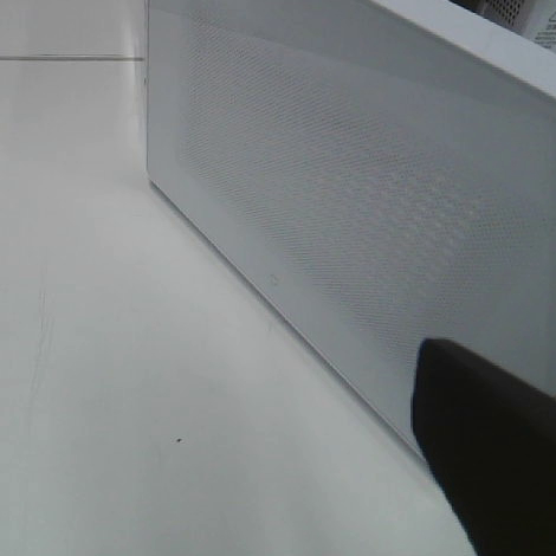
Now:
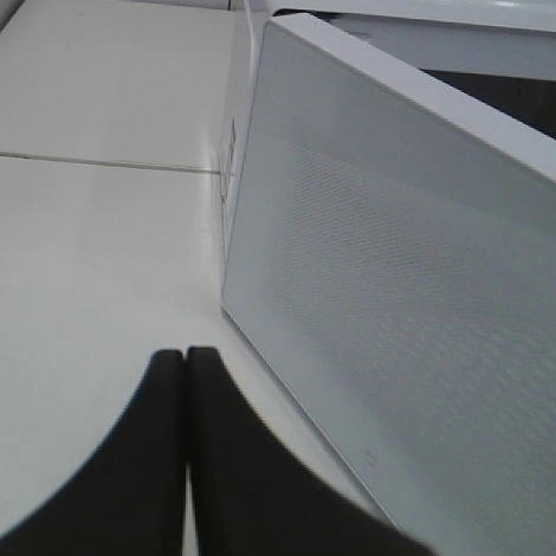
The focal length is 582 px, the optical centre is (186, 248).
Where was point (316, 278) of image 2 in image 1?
[218, 133]
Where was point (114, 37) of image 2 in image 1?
out of view
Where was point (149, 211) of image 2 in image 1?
[76, 100]
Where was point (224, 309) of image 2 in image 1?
[151, 181]
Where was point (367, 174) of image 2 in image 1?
[243, 25]
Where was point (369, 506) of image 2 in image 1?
[280, 324]
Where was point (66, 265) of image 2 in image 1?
[1, 156]
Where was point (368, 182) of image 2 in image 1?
[245, 33]
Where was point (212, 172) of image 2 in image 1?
[135, 58]
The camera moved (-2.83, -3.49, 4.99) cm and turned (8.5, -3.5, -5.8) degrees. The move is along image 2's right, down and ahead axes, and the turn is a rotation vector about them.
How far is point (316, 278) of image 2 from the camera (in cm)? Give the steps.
Same point in image 1: (218, 133)
Lens distortion: small
Corrected for the turn = (218, 133) rotated by (-8.5, 3.5, 5.8) degrees = (260, 226)
Shift in x = 260 − 316 = -56 px
Pixels from centre = 260 − 186 = 74 px
Depth = (focal length × move right − pixels from centre × move ahead) / shift = (582 × (-2.83) − 74 × 4.99) / (-56) = (-1647.06 − 369.26) / (-56) = -2016.32 / (-56) = 36.0 cm
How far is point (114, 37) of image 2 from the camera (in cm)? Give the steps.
Same point in image 1: out of view, so can't triangulate
Depth by eye ≈ 93.1 cm
